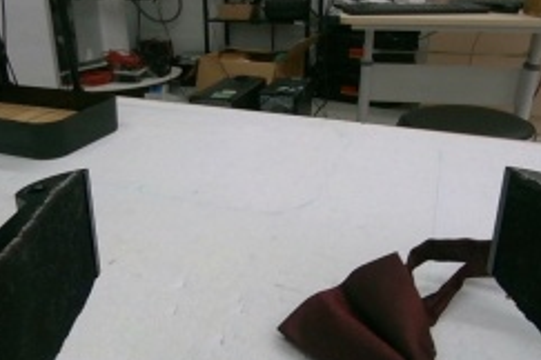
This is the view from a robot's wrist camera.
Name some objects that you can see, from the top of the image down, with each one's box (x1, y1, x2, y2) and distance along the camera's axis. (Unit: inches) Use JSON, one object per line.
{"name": "black keyboard", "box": [336, 2, 490, 16], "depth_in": 57.8}
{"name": "cardboard box", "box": [216, 2, 256, 20], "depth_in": 123.1}
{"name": "cardboard box", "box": [196, 38, 316, 89], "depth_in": 109.2}
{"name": "black stool", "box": [399, 104, 537, 140], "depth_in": 46.7}

